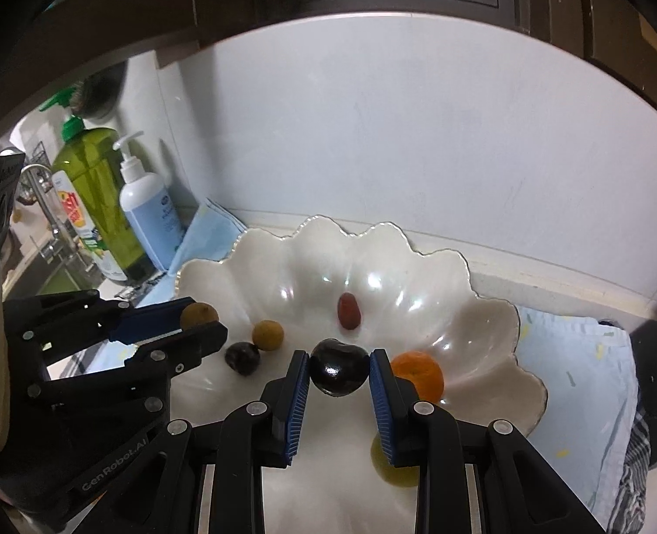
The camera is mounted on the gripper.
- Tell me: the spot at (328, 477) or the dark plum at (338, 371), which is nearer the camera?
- It's the dark plum at (338, 371).
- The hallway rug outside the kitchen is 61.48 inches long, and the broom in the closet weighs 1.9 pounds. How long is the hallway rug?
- The hallway rug is 61.48 inches long.
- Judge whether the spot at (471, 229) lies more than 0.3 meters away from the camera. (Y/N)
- N
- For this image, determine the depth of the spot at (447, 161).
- Somewhere near 0.177 meters.
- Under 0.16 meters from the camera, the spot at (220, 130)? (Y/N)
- N
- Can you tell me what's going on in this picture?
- Black robotic grippers reach over a shiny white dish of assorted small fruits on a kitchen counter, with one gripper's jaws around a dark, glossy fruit.
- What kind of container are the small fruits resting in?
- Bowl
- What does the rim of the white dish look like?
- It has a wavy, scalloped edge.
